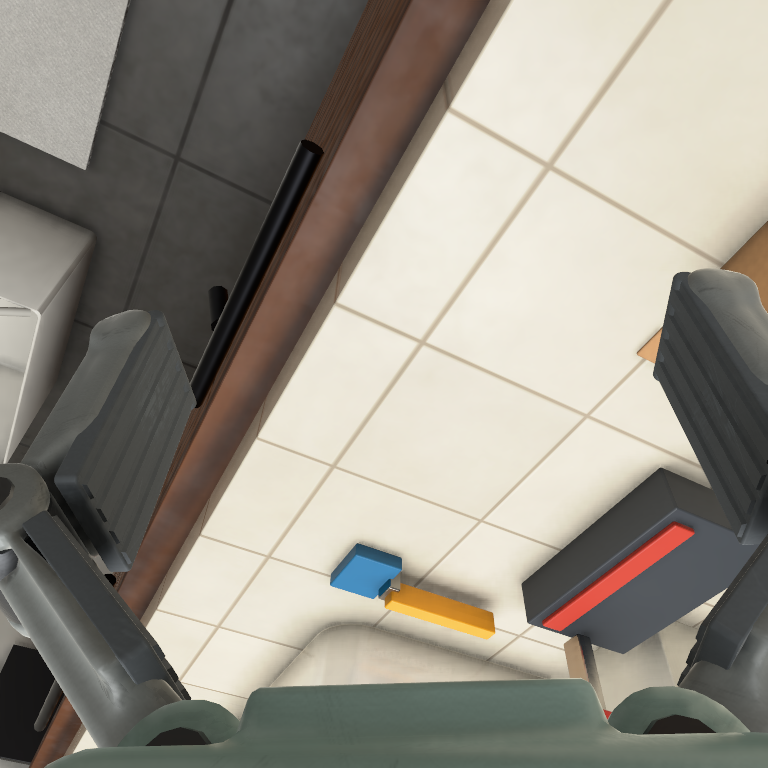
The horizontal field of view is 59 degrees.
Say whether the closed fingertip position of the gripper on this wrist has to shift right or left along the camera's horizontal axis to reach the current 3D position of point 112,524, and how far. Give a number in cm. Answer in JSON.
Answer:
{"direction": "left", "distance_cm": 5.0}

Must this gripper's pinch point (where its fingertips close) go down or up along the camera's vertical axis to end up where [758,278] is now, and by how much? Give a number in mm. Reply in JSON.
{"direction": "up", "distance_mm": 55}

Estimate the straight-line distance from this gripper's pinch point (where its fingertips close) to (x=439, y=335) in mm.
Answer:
349

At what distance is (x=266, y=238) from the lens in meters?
0.559

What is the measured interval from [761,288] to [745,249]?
35 mm

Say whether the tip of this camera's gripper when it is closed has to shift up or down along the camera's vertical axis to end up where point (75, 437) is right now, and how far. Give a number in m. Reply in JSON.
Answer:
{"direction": "down", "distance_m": 0.017}

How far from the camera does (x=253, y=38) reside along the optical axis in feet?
3.885

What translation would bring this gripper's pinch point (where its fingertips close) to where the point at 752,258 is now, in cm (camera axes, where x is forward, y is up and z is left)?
(28.4, 6.9, -22.3)

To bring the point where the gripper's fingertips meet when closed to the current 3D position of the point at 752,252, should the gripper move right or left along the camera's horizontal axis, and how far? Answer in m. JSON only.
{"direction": "right", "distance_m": 0.224}

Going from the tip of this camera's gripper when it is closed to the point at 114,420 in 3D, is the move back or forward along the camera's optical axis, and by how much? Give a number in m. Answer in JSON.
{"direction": "back", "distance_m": 0.026}

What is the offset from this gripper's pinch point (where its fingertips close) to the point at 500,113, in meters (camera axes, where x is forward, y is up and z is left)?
(0.245, 0.144, -0.060)

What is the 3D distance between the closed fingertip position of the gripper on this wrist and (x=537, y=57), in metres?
0.290

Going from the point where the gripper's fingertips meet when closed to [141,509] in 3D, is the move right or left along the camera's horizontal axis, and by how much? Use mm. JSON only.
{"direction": "left", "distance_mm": 49}

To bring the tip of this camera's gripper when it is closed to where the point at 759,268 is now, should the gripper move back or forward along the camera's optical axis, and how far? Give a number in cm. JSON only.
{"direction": "forward", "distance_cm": 27.6}

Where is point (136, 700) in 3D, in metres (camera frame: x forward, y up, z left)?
(0.078, -0.037, 0.029)

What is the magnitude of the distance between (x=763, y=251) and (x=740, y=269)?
0.055ft

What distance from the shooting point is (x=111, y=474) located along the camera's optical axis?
0.109 m

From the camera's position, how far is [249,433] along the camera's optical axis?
597mm

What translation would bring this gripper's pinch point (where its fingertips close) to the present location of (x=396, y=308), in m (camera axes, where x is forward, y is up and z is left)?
(0.332, 0.043, -0.002)
